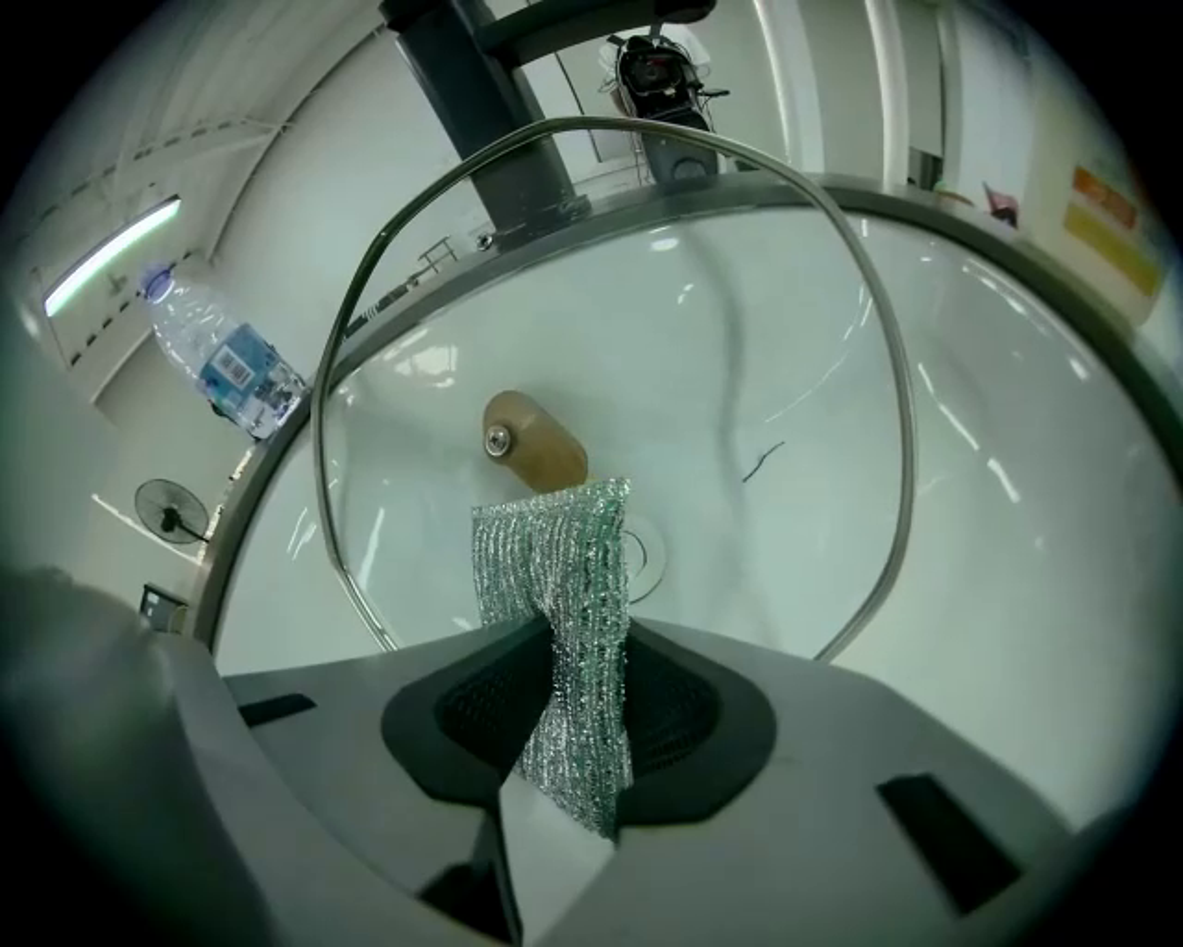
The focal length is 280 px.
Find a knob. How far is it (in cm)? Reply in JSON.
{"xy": [536, 441], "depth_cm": 13.0}
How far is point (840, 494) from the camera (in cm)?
14.7
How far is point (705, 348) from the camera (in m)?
0.137
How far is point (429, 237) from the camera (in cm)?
173.4
